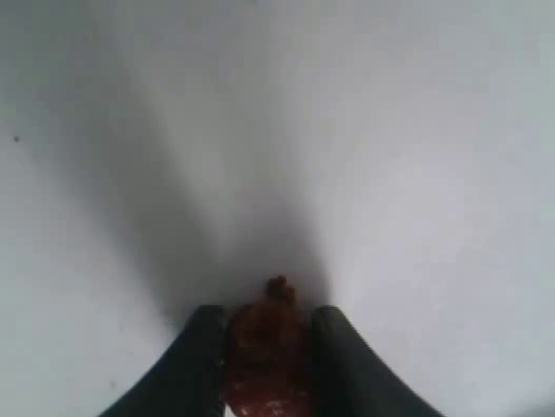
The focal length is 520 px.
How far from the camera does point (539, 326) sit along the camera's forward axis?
12.9cm

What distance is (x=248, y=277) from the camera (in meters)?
0.123

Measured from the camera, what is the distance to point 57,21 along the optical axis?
113 millimetres

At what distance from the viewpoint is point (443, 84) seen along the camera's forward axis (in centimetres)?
12.0

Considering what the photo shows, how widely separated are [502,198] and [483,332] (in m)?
0.033

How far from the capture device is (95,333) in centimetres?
12.2

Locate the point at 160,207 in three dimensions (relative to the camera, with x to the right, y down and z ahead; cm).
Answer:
(-2.7, 0.0, 12.0)

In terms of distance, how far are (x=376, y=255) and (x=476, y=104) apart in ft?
0.136

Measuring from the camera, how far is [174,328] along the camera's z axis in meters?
0.123

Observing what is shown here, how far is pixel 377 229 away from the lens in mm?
123

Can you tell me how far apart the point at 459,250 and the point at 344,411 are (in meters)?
0.057

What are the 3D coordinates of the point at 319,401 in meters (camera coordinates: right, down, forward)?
(0.009, 0.039, 0.107)

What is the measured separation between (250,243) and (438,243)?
0.044 meters

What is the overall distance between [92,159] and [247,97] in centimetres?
3.8

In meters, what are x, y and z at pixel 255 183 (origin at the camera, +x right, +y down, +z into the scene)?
(-0.005, -0.006, 0.120)

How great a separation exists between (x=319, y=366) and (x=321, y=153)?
0.153 ft

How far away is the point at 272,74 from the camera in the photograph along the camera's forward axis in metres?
0.117

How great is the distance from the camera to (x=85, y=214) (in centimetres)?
11.9
